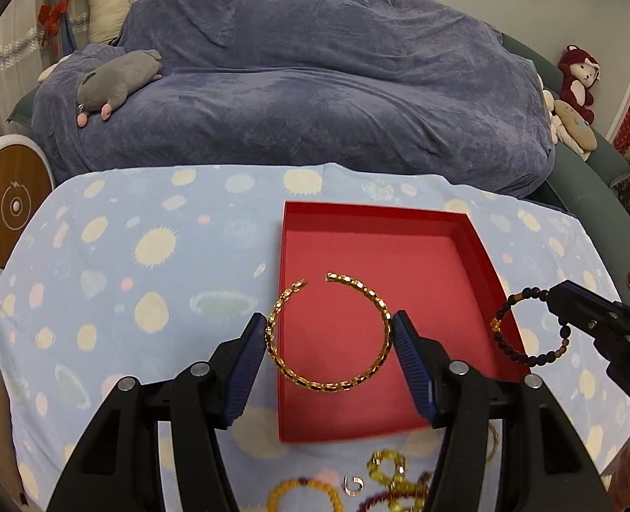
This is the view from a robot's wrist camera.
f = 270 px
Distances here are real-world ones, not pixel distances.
The distance separating the point at [181, 274] and the point at [314, 116] is roughly 640 millimeters.
The distance separating the point at [316, 198] and the point at [427, 181] is roughly 207 millimeters.
The distance separating the point at [238, 152] and the point at [188, 44] is roughly 766 millimeters.
Of the point at [314, 116] and the point at [475, 199], the camera is closer to the point at [475, 199].
The distance between the lens and the point at [181, 274] is 279 millimeters.
The front-to-back separation from the point at [427, 181] back to the point at [238, 152] is 337 millimeters.
Comparing how far the point at [188, 44] and the point at [316, 198] are from the camera, the nearer is the point at [316, 198].
